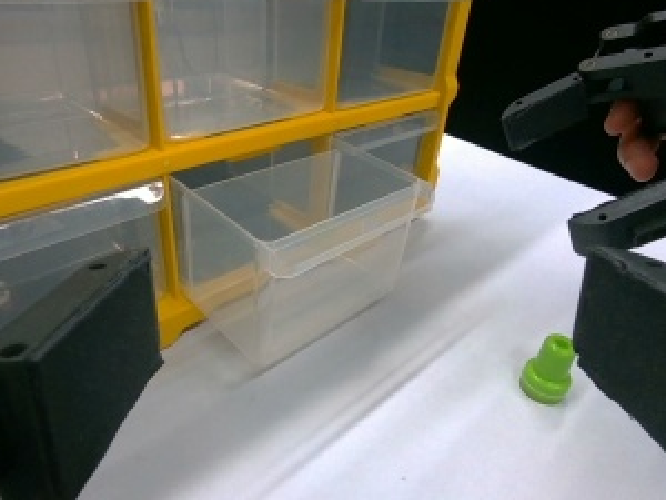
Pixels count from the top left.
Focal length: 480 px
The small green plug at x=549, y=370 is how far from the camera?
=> ~27.2 centimeters
